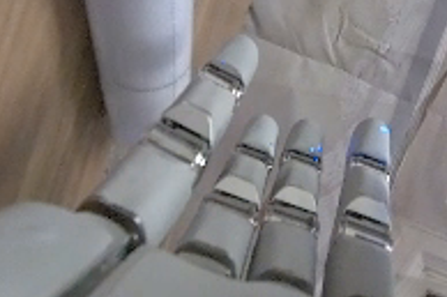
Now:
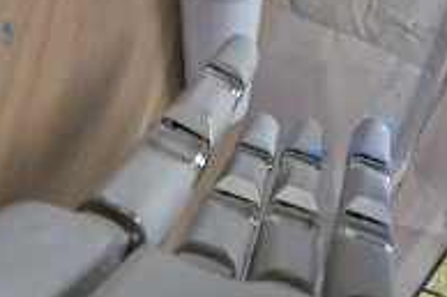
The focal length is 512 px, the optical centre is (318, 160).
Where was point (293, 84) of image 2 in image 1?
[258, 112]
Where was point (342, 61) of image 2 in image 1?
[311, 88]
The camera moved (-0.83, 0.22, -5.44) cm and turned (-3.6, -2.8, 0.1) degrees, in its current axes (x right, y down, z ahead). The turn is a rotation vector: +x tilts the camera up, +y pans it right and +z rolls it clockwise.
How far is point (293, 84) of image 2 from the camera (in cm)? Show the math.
Match in image 1: (258, 112)
Lens distortion: small, but non-square pixels can throw off triangulation
Depth ~ 57.6 cm
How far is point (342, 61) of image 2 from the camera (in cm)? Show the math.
Match in image 1: (311, 88)
Lens distortion: small, but non-square pixels can throw off triangulation
Depth ~ 57.3 cm
